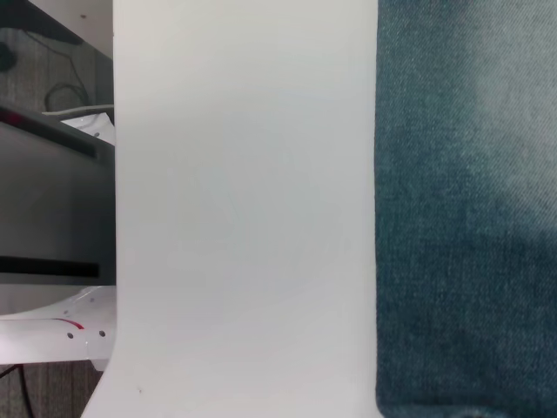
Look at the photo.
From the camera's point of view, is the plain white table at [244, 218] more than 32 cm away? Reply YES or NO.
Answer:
NO
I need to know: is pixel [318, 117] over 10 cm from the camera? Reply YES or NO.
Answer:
YES
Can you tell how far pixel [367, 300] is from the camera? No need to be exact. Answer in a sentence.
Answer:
Along the camera's viewing axis, pixel [367, 300] is 21 cm out.
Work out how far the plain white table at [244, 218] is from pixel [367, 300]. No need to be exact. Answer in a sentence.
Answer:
The straight-line distance between the plain white table at [244, 218] and pixel [367, 300] is 6 cm.
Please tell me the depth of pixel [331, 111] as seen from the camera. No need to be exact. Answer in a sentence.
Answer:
The distance between the lens and pixel [331, 111] is 23 cm.
